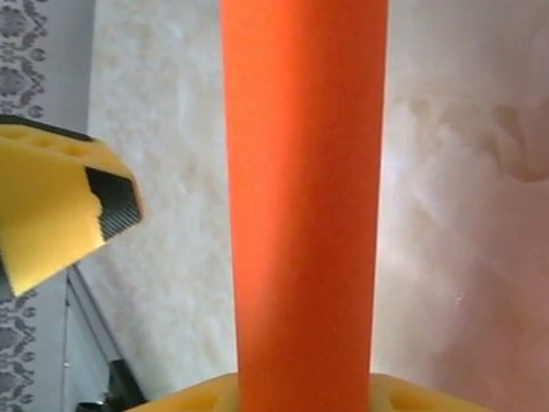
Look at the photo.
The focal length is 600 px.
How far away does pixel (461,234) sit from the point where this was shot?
18.9 cm.

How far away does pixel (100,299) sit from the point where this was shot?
59.7 cm.

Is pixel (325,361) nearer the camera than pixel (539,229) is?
Yes.

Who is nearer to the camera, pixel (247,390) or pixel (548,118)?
Pixel (247,390).

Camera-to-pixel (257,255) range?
6.1 cm.

